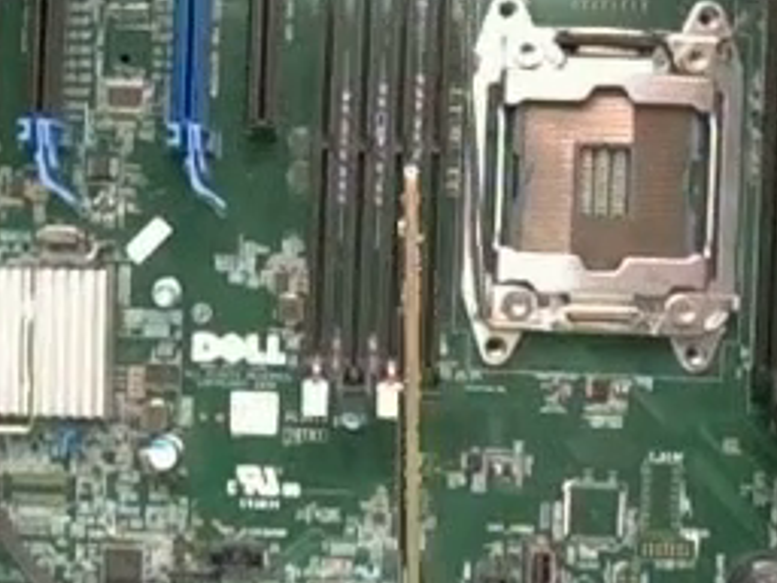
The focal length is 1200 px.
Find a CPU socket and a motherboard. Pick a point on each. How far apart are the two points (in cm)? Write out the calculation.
CPU socket: at (602, 177), depth ≈ 33.5 cm
Motherboard: at (435, 95), depth ≈ 33.3 cm
Difference in the image plane ≈ 5.2 cm
Depth difference = 33.5 − 33.3 = 0.2 cm
Distance = √(difference in the image plane² + depth difference²) = √(5.2² + 0.2²) = 5.2 cm
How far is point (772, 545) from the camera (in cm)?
33.8
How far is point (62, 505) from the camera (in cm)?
34.1
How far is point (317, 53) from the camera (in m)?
0.336
